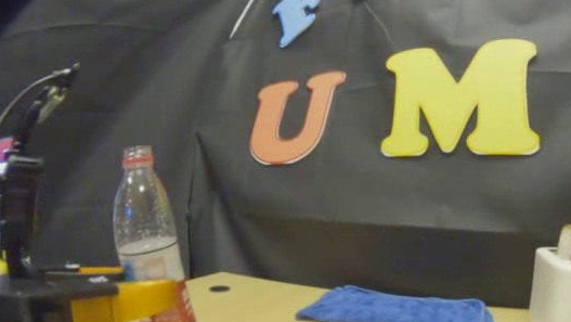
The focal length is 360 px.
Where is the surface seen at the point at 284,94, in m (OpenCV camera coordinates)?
(-0.019, -0.235, 1.090)

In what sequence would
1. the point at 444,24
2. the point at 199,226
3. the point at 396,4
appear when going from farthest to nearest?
the point at 199,226 → the point at 396,4 → the point at 444,24

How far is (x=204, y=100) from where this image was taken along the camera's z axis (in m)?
1.348

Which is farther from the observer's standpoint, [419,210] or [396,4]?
[396,4]

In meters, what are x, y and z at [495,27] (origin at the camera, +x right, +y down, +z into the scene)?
(0.429, -0.394, 0.660)

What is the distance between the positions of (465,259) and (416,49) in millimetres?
596

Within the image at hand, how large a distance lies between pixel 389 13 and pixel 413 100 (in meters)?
0.363

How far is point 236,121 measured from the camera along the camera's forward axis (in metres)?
1.195

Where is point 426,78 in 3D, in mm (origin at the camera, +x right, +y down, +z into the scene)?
(306, -233, 754)

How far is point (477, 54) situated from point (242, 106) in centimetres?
78.2

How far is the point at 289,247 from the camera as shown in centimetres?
90.1

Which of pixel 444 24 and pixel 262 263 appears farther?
pixel 262 263

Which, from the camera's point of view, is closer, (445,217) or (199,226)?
(445,217)

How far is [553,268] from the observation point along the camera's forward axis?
32.7cm

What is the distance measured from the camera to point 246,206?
1.043 metres

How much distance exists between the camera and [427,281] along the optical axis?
0.634 meters

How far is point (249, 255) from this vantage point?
1017 mm

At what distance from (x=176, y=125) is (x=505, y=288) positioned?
122.3 centimetres

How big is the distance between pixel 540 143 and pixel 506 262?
28.3 centimetres

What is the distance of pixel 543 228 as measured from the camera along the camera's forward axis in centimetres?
48.6

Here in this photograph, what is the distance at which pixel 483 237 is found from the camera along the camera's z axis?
565 millimetres

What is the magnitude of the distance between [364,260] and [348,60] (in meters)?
0.630

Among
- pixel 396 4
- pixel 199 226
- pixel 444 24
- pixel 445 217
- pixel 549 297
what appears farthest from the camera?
pixel 199 226
